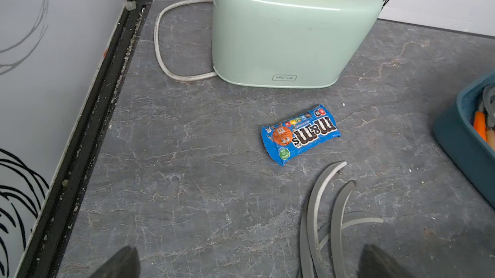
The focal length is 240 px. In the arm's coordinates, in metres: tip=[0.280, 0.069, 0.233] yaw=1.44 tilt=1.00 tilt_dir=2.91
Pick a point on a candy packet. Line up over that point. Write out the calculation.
Candy packet: pixel (300, 133)
Spot straight below the gripper: (221, 263)
Gap right in the picture ~ 0.113 m
Gap up in the picture ~ 0.163 m
Picture right, in the arm's axes = (cos(yaw), sin(yaw)) = (cos(1.44), sin(1.44)) = (0.130, 0.991)
Picture up, in the arm's axes = (-sin(yaw), cos(yaw)) = (-0.991, 0.130)
Move = gap right * picture right + gap up * picture up = 0.113 * (0.130, 0.991) + 0.163 * (-0.991, 0.130) = (-0.147, 0.133) m
New position = tip + move = (0.280, 0.069) + (-0.147, 0.133) = (0.133, 0.202) m
Length of the move = sqrt((-0.147)**2 + 0.133**2) = 0.198 m
Already lined up (within 0.02 m)? 0.198 >= 0.02, so no
